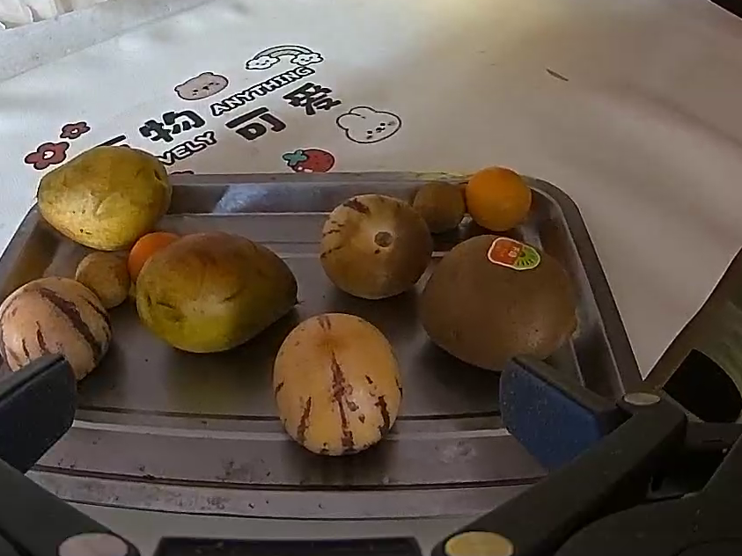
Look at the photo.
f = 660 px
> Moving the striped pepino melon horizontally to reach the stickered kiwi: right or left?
right
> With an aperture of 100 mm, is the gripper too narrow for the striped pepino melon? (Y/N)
N
